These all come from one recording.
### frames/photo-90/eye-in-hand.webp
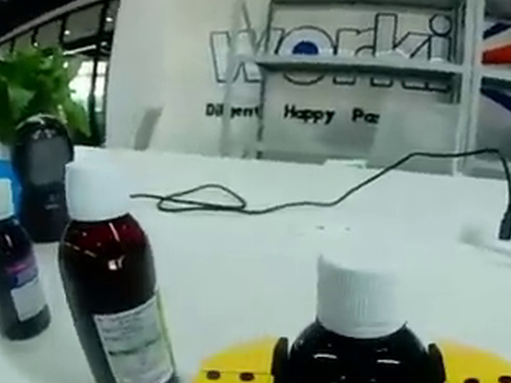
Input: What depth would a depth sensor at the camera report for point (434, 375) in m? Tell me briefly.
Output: About 0.08m from the camera.
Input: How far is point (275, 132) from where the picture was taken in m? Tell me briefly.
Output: 2.77m from the camera.
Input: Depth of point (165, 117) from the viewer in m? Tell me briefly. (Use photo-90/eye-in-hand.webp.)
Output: Looks like 3.10m.
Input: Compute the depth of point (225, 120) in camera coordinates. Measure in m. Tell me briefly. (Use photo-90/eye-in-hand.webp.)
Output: 2.28m or so.
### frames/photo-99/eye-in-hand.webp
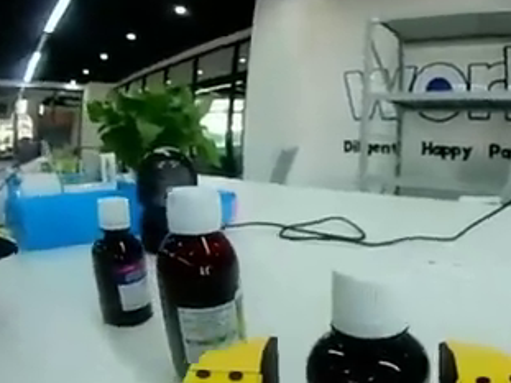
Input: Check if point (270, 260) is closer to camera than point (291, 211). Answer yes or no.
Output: yes
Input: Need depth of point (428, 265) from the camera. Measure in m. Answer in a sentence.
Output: I'd say 0.37m.
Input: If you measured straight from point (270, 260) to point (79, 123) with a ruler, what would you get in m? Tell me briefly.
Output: Roughly 7.20m in a straight line.
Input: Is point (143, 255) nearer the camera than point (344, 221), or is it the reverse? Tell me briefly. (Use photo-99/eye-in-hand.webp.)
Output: Point (143, 255).
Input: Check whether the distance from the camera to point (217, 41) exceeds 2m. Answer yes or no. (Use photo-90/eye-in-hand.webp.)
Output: yes
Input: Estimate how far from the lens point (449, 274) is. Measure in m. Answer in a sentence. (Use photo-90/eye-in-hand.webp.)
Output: I'd estimate 0.28m.
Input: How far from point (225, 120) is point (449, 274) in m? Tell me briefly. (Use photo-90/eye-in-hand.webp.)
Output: roughly 2.10m
